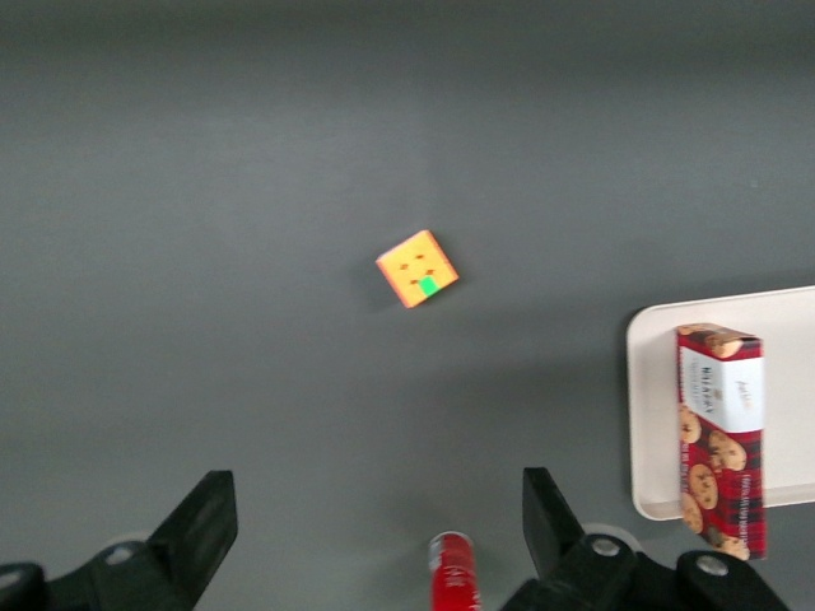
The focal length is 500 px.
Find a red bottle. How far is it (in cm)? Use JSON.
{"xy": [452, 573], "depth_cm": 51.4}
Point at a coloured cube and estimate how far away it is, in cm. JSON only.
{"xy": [419, 269], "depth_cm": 47.2}
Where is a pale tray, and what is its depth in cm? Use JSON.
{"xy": [655, 420], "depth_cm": 56.7}
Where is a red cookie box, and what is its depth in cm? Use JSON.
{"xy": [720, 441], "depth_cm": 49.9}
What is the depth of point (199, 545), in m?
0.124
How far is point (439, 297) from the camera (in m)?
0.530
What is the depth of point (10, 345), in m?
0.526
